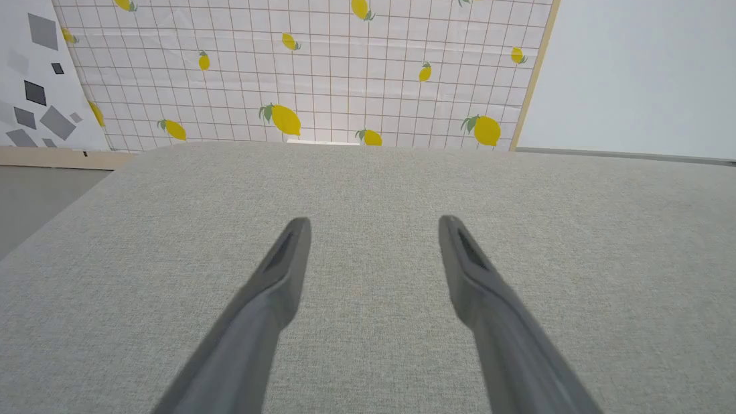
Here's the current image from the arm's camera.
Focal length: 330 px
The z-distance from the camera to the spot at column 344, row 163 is 39.3 cm.
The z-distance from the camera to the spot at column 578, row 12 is 82.8 cm.
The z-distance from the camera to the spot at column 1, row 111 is 85.9 cm.
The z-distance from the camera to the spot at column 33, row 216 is 78.0 cm.
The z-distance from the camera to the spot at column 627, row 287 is 25.3 cm.
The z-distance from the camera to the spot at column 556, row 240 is 28.9 cm.
